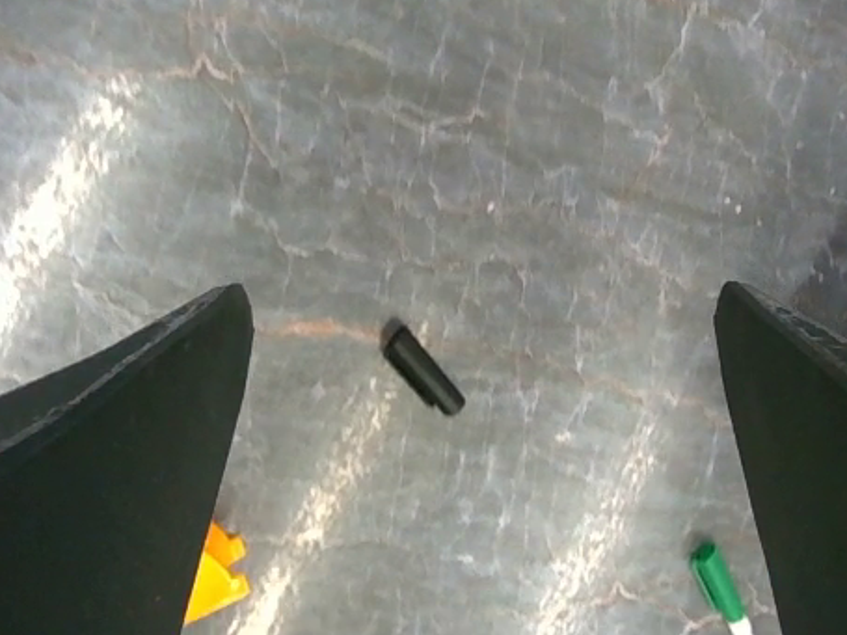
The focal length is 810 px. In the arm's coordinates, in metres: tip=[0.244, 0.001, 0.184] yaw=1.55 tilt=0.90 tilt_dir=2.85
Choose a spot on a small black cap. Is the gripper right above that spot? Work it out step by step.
Small black cap: at (423, 367)
Where the gripper would land: (337, 244)
Error right in the image ~ 0.033 m
Error up in the image ~ -0.049 m
Image right, in the arm's axes = (cos(yaw), sin(yaw)) = (cos(1.55), sin(1.55)) = (0.021, 1.000)
Image up, in the arm's axes = (-sin(yaw), cos(yaw)) = (-1.000, 0.021)
Move = error right * image right + error up * image up = 0.033 * (0.021, 1.000) + (-0.049) * (-1.000, 0.021) = (0.050, 0.032) m
Goal = tip + move = (0.244, 0.001) + (0.050, 0.032) = (0.294, 0.033) m
Distance to move = sqrt(0.050**2 + 0.032**2) = 0.059 m
Lined up (within 0.02 m)? 0.059 >= 0.02, so no
